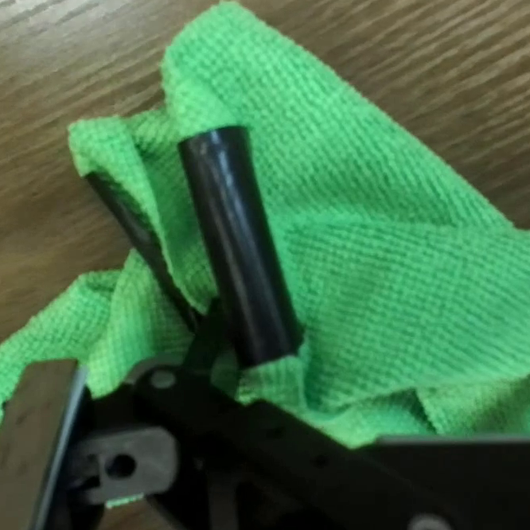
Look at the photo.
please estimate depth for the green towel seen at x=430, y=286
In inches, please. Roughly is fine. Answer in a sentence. The z-distance from the camera to the green towel seen at x=430, y=286 is 6 inches.
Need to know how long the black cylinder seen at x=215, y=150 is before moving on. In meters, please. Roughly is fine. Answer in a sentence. At full length, the black cylinder seen at x=215, y=150 measures close to 0.05 meters.
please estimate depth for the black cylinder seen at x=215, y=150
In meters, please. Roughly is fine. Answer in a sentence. The distance from the camera to the black cylinder seen at x=215, y=150 is 0.13 meters.
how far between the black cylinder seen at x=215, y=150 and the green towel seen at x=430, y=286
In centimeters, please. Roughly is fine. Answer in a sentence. The black cylinder seen at x=215, y=150 and the green towel seen at x=430, y=286 sit about 6 centimeters from each other.
